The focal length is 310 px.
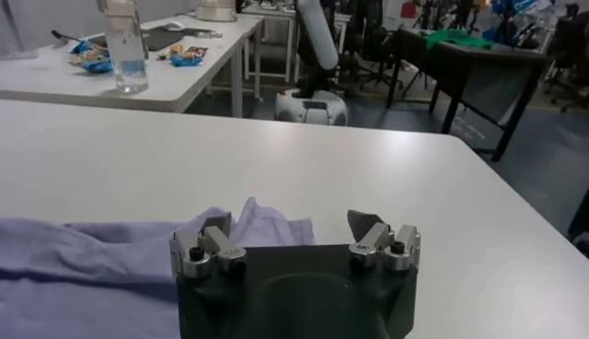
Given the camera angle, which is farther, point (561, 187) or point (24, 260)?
point (561, 187)

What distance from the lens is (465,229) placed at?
0.38 m

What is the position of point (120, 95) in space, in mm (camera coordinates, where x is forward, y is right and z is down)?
(672, -394, -172)

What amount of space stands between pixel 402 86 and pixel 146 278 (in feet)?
12.98

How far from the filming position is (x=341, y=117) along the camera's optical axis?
2335 mm

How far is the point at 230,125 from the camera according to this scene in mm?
580

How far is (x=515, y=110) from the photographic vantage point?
83.10 inches

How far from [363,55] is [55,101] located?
3.40 m

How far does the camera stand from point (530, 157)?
8.077 ft

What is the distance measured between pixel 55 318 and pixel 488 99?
270.3 centimetres

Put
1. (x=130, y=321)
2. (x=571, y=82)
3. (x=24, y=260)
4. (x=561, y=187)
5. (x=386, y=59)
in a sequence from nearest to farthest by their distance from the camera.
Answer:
(x=130, y=321), (x=24, y=260), (x=561, y=187), (x=386, y=59), (x=571, y=82)

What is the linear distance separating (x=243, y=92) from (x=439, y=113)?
207.7 centimetres

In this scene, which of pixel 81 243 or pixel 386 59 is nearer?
pixel 81 243

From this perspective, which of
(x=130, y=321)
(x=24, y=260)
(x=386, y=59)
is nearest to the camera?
(x=130, y=321)

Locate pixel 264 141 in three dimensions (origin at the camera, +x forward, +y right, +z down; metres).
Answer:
(0.539, -0.058, -0.055)

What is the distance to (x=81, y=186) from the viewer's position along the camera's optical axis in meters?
0.39

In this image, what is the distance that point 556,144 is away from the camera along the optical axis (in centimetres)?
272.6

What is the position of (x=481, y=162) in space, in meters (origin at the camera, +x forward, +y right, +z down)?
(0.536, 0.325, -0.018)

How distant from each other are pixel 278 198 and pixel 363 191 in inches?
4.78

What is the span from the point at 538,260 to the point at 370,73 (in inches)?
150.86

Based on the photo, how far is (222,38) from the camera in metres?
1.46

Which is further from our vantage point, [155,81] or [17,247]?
[155,81]

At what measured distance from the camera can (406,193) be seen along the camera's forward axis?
43.5 centimetres
